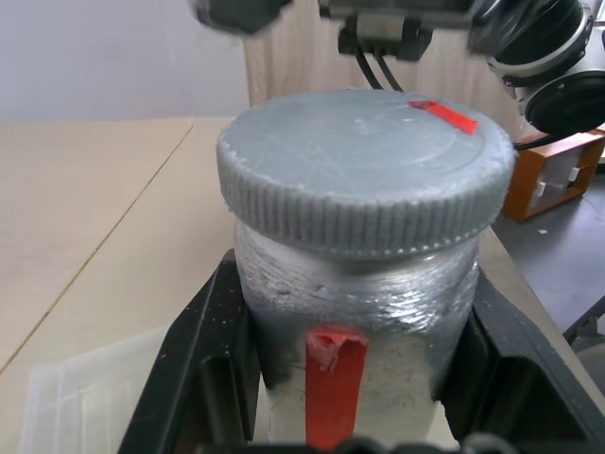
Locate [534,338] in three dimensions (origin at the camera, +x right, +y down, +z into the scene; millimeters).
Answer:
(39, 19, 63)

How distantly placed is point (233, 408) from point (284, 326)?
1.8 cm

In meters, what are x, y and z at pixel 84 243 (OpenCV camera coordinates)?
(-0.210, 0.014, 0.358)

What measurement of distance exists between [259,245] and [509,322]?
0.150 ft

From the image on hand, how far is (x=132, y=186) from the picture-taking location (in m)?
0.45

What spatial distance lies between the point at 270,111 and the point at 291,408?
0.192 ft

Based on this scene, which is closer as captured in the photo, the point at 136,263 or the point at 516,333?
the point at 516,333

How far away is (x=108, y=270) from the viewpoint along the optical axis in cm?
32.2

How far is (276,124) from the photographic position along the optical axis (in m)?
0.07

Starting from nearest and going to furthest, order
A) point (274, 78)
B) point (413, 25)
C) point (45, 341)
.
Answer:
1. point (413, 25)
2. point (45, 341)
3. point (274, 78)

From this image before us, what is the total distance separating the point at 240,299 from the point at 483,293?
0.153ft

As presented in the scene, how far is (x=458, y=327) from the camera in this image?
6.5cm

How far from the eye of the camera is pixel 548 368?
59mm

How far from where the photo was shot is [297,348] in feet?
0.21

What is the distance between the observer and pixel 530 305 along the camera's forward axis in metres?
0.26

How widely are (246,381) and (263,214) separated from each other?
32 mm

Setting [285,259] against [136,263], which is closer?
[285,259]

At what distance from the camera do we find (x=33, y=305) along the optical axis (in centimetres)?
29.2

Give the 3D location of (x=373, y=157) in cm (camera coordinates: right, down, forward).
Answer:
(1.1, -1.1, 5.7)

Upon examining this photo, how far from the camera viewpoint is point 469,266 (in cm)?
6.1

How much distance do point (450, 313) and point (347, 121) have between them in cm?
3.7

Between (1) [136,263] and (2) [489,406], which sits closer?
(2) [489,406]

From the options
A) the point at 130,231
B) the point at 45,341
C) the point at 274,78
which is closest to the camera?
the point at 45,341
